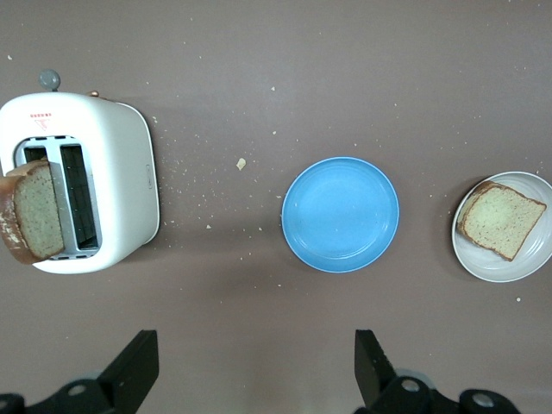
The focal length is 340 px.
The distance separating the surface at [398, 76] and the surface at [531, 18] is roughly 232 millimeters.
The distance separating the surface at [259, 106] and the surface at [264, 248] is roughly 242 millimeters.
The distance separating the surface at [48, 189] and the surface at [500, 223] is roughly 677 millimeters.
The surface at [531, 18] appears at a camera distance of 540 millimeters.
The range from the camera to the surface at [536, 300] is 631 millimeters.
